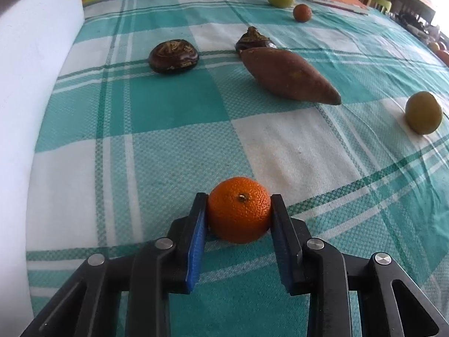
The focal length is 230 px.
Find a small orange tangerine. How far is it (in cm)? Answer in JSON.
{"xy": [239, 214], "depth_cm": 10.0}
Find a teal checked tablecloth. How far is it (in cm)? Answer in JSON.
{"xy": [173, 104], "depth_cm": 17.4}
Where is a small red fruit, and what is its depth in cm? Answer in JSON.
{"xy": [301, 13], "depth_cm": 32.1}
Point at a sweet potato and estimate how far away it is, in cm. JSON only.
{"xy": [288, 75], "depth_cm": 17.6}
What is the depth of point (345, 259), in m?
0.072
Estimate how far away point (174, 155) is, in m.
0.146
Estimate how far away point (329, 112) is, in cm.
19.3
